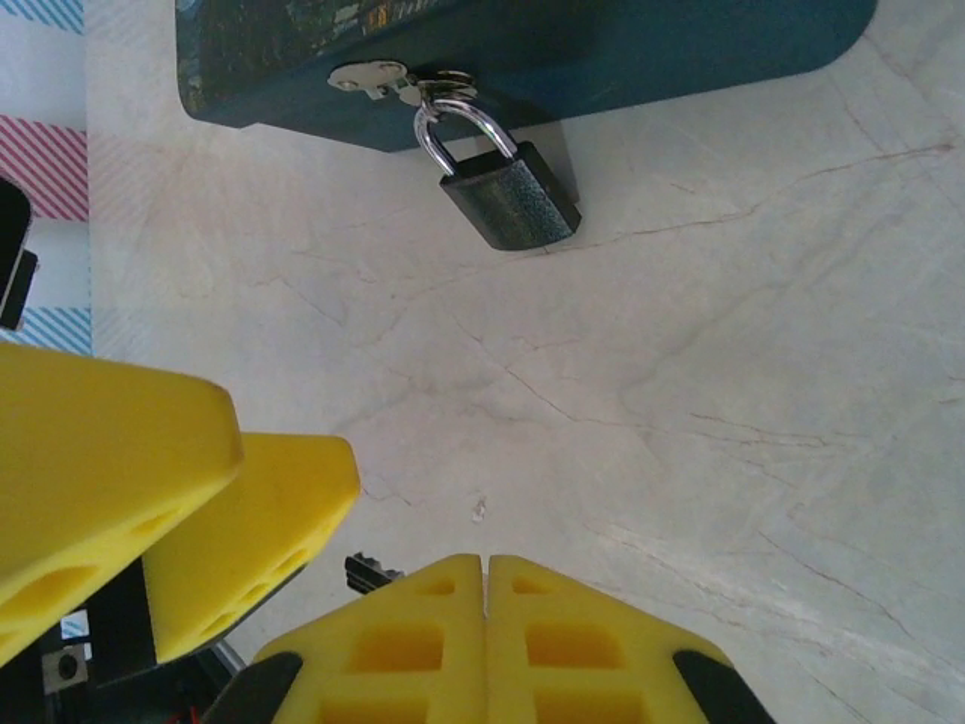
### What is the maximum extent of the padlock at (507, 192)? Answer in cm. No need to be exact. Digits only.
5

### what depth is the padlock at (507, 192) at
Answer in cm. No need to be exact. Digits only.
16

